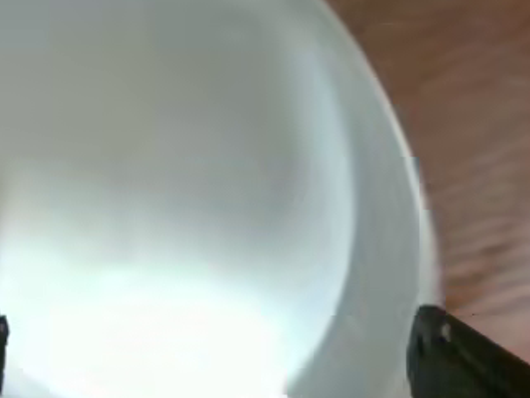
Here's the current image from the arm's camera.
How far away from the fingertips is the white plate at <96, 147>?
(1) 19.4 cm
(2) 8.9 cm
2
